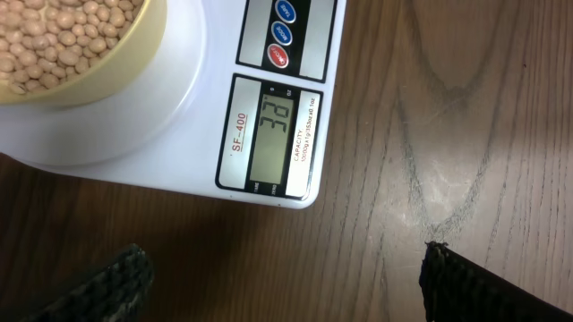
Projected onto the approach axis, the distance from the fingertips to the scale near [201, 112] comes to 9 cm.
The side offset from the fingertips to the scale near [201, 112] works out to 5 cm to the left.
